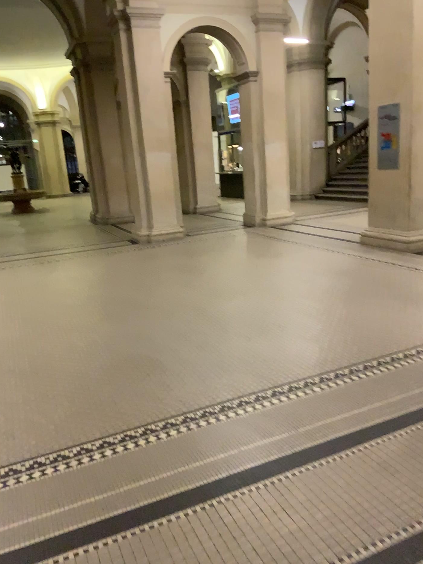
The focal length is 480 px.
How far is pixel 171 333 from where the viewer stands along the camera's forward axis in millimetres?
4322

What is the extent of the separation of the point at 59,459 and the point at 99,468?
26cm

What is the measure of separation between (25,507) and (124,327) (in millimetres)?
2419

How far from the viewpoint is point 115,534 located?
204 cm

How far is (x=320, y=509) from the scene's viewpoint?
2.10 m

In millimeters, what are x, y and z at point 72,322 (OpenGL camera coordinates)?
(-1394, -412, -4806)

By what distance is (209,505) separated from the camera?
217 centimetres

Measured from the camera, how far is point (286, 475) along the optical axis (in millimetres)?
2328

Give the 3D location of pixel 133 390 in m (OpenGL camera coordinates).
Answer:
(-0.54, -0.75, -3.32)

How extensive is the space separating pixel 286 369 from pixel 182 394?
0.79 metres

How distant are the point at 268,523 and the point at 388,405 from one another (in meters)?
1.19

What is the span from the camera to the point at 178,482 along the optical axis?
234 centimetres

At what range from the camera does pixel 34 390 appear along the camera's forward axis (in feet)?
11.2

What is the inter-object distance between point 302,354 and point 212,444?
1.33 m

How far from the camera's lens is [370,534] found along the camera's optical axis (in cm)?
194

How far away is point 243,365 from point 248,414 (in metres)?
0.72

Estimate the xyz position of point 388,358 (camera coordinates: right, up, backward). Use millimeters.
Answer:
(1290, -563, -3495)

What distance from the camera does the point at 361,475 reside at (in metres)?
2.29
